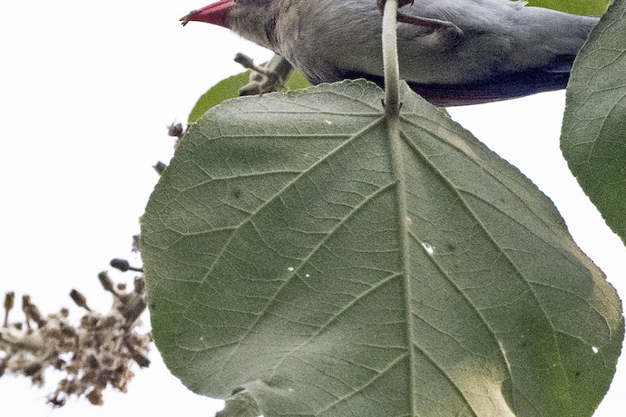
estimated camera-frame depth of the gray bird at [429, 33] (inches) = 28.7
